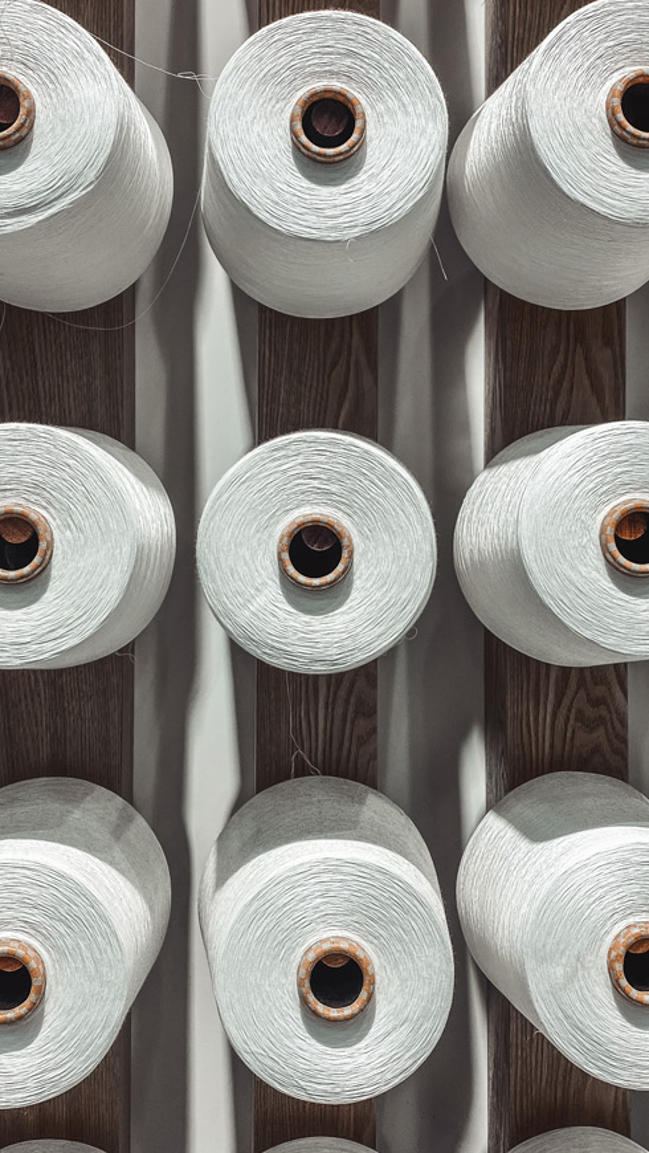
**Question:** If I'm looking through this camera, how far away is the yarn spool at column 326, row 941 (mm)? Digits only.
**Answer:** 713

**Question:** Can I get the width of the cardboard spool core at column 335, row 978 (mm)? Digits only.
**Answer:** 49

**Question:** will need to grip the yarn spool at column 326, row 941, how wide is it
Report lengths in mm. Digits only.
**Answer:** 141

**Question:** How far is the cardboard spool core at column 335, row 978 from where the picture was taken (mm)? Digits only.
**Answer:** 745

